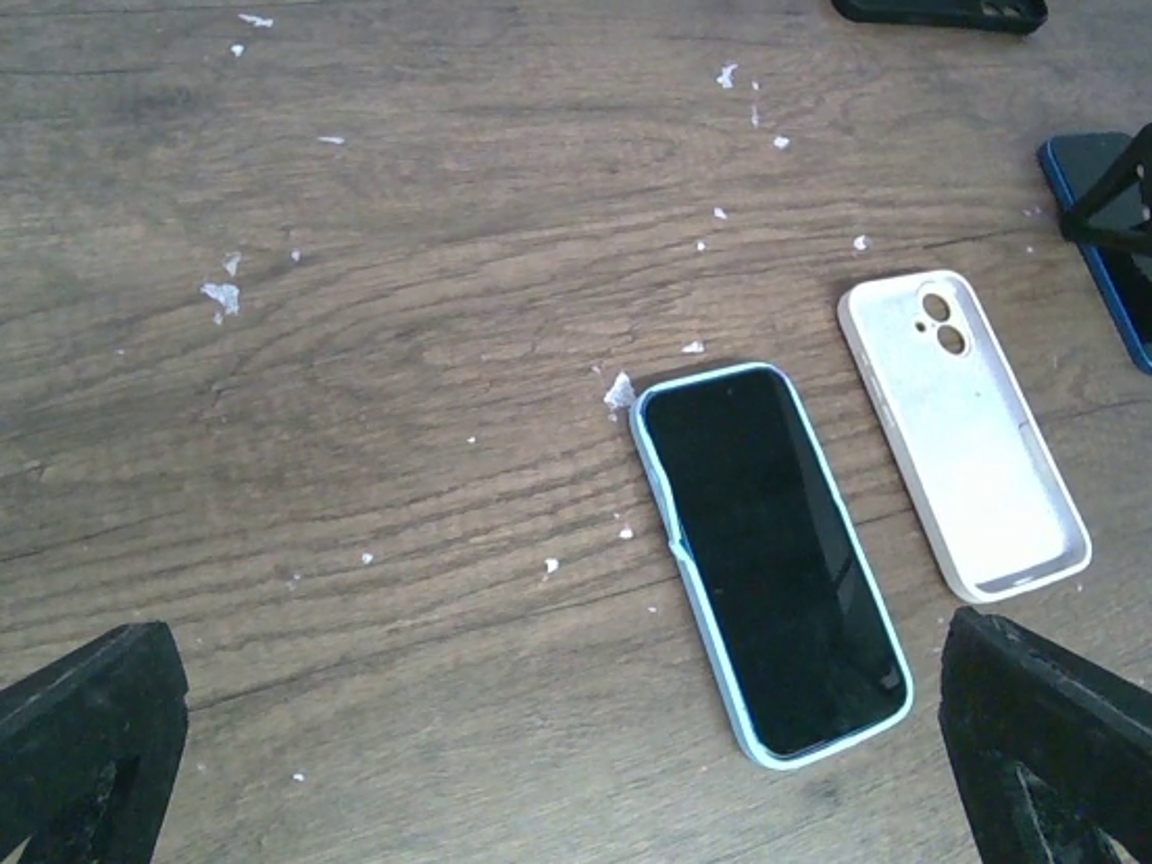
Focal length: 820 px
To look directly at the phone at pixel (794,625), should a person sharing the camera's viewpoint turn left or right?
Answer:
right
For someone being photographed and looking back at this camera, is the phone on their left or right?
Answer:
left
